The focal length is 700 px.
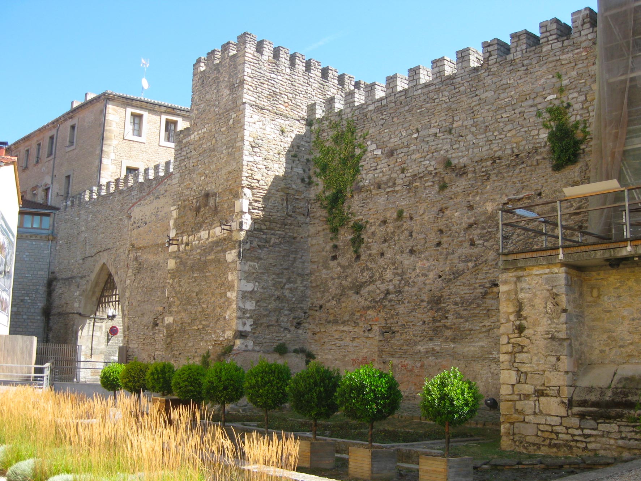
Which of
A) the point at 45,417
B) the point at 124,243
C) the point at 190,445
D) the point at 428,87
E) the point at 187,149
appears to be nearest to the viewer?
the point at 190,445

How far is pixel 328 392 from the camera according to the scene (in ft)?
28.6

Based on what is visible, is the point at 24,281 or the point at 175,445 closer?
the point at 175,445

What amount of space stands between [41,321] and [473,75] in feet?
63.6

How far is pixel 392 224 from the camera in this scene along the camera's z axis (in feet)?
43.0

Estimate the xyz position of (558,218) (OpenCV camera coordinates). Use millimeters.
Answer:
(2831, -260, 8314)

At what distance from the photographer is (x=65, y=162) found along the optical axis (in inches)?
1141

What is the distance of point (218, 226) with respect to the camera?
14.2m

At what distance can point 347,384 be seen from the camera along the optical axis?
319 inches

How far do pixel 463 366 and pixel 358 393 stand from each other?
4049 millimetres

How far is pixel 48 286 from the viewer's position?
25810 millimetres

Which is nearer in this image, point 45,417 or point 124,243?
point 45,417

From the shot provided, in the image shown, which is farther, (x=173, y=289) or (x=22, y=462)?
(x=173, y=289)

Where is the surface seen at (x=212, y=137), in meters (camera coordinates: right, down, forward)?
(-2.33, -2.21, 15.01)

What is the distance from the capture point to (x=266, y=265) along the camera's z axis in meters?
13.8

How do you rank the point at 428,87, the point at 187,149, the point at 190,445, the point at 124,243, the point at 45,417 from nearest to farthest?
1. the point at 190,445
2. the point at 45,417
3. the point at 428,87
4. the point at 187,149
5. the point at 124,243

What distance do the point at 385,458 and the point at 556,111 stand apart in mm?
6480

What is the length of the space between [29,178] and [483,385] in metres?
26.5

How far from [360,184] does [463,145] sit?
2399 millimetres

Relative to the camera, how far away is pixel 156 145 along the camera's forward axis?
2865cm

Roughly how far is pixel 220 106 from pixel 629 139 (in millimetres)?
8555

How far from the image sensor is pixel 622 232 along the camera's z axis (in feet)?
30.5

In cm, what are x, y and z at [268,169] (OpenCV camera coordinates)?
(-107, -146, 1428)
